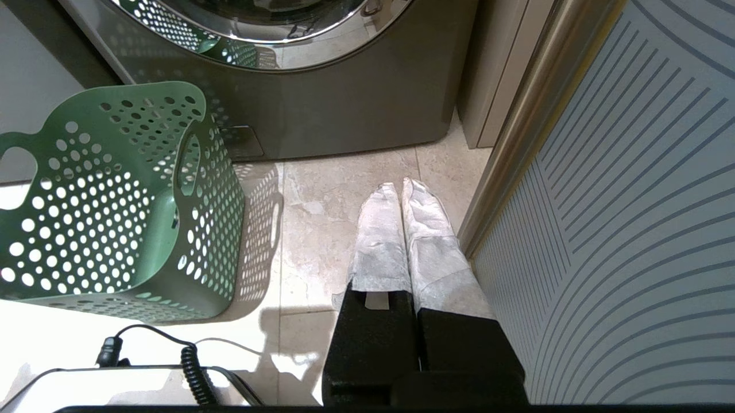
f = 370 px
- Estimate depth: the point at (x=299, y=195). I need it in cm. A rough figure will do. Leave out the unit.
= 89
- So how far away from us is the point at (x=527, y=195) in this picture (cm)? A rough figure will do. Leave out the unit.
= 43
- camera to the point at (x=113, y=139) longer than camera to the point at (x=717, y=104)? Write 1 for yes and 0 for no.
= 1
- Depth reading at the point at (x=90, y=53) (cm)? A rough figure will do. Leave out the unit.
= 68
- What's the depth of the point at (x=92, y=225) in this frame (cm)? A rough figure will do. Leave out the unit.
= 68
- How much distance separates the camera from the point at (x=211, y=277) (cm)? A rough figure will do. Leave out the unit.
= 65
